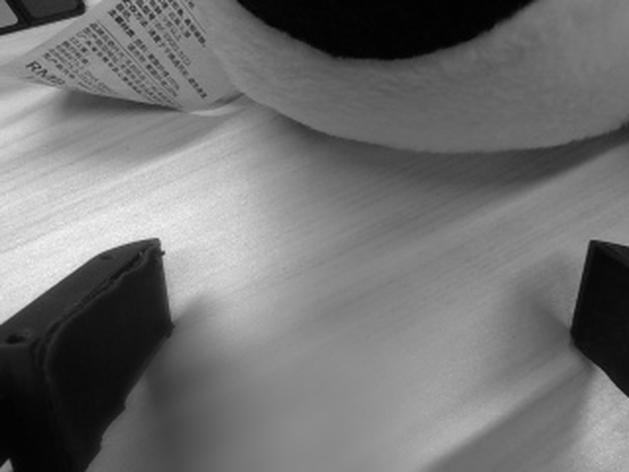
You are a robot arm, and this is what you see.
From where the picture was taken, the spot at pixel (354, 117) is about 3.1 in away.
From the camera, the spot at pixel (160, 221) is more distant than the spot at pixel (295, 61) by 1.8 in.
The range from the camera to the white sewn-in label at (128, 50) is 4.2 in.
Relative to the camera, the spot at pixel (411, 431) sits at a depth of 3.7 in.
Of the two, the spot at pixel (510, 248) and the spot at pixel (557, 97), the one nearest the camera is the spot at pixel (557, 97).
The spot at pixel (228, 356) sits 4.0 in from the camera.
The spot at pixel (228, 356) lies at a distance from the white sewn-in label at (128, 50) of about 3.1 in.
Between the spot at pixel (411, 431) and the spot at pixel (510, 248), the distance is 2.1 in.
